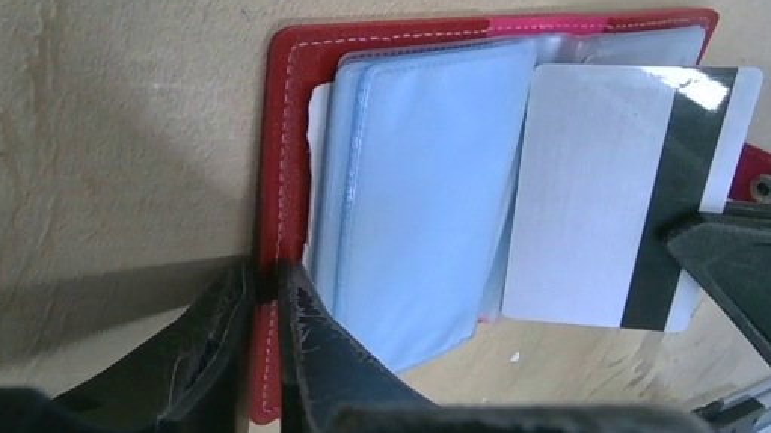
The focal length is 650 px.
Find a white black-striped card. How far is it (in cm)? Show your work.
Location: (634, 127)
Edges: (519, 178), (723, 204)
Size in the image = √((723 - 519)² + (204 - 178)²) = 206 px
Real size ≈ 5.3 cm
Depth = focal length · real size / size in the image = 650 · 5.3 / 206 = 16.7 cm
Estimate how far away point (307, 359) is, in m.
0.09
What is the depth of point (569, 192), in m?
0.18
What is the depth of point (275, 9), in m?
0.12
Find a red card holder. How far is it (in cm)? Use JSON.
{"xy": [310, 47], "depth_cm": 13.0}
